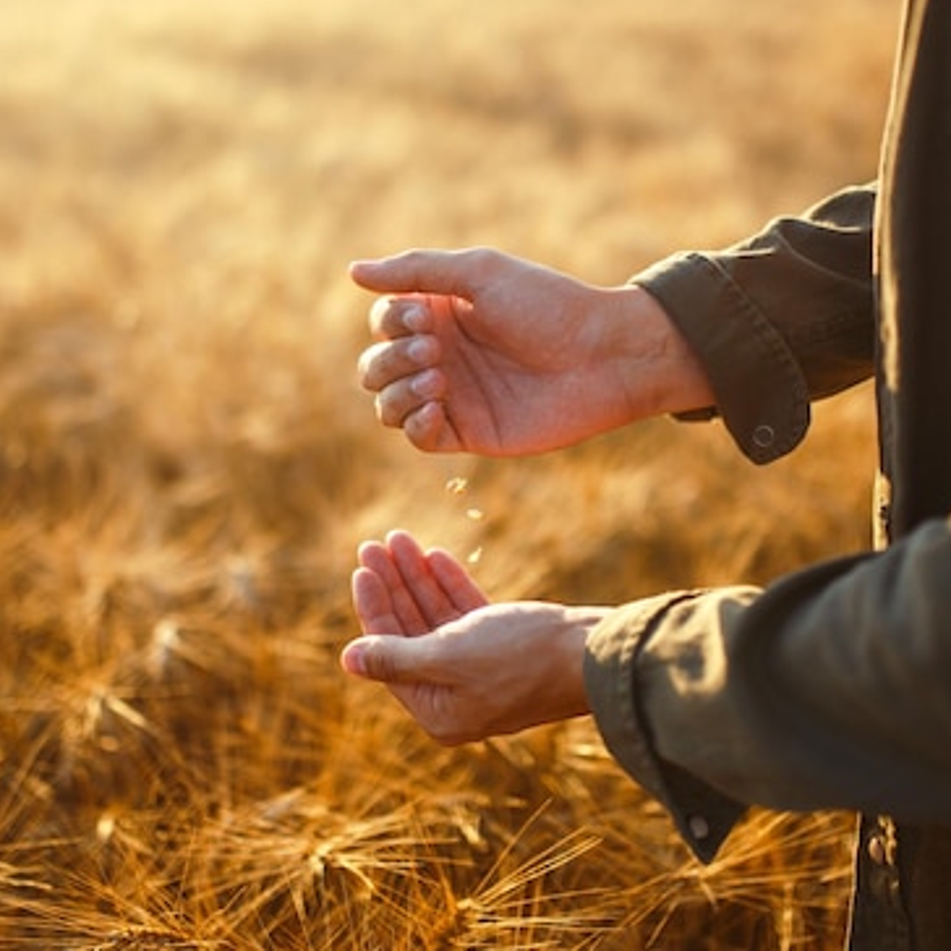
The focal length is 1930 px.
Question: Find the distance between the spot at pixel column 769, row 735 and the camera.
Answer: About 85.3 cm from the camera.

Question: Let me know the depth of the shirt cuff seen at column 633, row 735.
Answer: 91.6 cm from the camera.

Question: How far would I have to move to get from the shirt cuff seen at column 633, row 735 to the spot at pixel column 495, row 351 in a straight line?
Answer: I get 33.7 cm.

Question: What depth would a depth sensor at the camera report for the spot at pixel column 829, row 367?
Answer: Looks like 113.1 cm.

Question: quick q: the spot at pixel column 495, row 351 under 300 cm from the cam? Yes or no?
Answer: yes

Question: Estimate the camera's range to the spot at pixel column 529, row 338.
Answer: 115.7 cm or so.

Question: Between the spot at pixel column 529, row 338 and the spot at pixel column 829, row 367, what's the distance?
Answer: 17.8 cm

